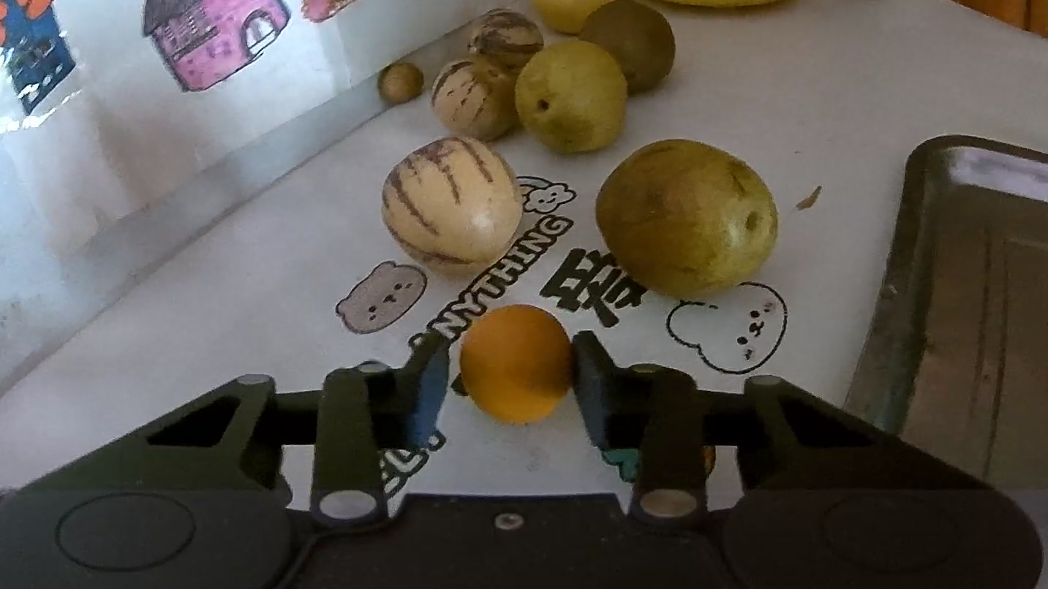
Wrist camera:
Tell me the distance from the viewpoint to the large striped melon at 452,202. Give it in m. 0.195 meters.
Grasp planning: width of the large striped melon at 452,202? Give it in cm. 5.1 centimeters.
